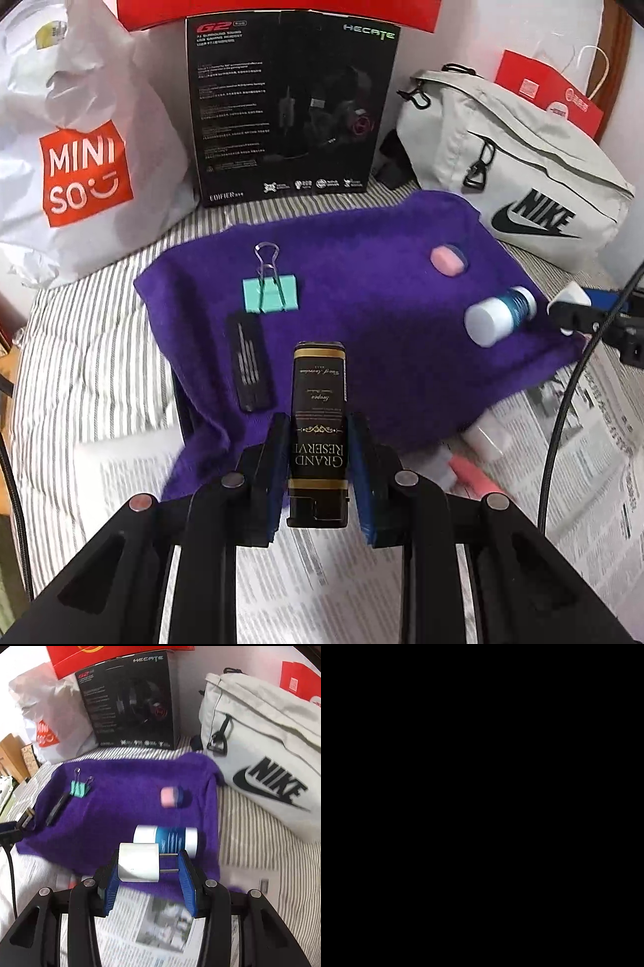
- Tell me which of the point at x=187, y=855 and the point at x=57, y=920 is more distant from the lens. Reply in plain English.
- In terms of distance to the camera, between the point at x=187, y=855 and the point at x=57, y=920 the larger belongs to the point at x=187, y=855.
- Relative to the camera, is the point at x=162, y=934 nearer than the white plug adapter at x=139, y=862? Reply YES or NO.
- NO.
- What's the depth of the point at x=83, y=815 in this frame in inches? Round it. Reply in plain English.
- From where the picture was taken, the point at x=83, y=815 is about 10 in away.
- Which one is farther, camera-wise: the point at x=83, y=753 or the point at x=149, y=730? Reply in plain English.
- Of the point at x=83, y=753 and the point at x=149, y=730, the camera is farther from the point at x=83, y=753.
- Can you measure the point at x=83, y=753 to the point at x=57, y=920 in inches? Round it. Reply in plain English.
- The point at x=83, y=753 and the point at x=57, y=920 sit about 17 in from each other.
